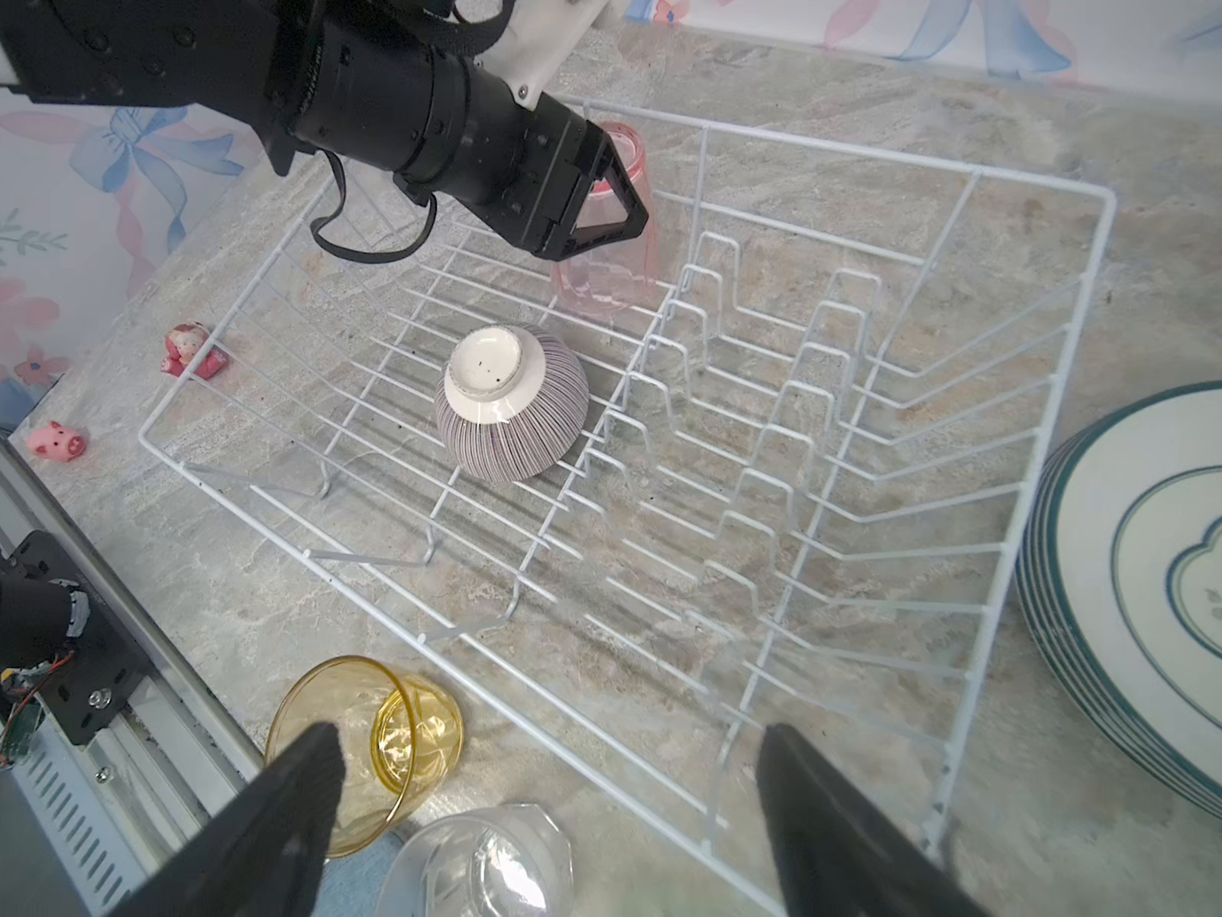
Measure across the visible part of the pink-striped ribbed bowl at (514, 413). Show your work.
True size ≈ 10.3 cm
Opposite edges: (479, 478), (543, 330)
Apparent size = √((543 - 479)² + (478 - 330)²) = 161 px
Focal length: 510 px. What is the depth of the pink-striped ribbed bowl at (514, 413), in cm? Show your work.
Depth = focal length · true size / apparent size = 510 · 10.3 / 161 = 32.6 cm
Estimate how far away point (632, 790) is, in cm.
29.7
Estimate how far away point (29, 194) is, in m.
0.525
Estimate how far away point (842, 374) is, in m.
0.355
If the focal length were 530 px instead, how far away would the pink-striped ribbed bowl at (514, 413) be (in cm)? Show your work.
Depth = focal length · true size / apparent size = 530 · 10.3 / 161 = 33.9 cm
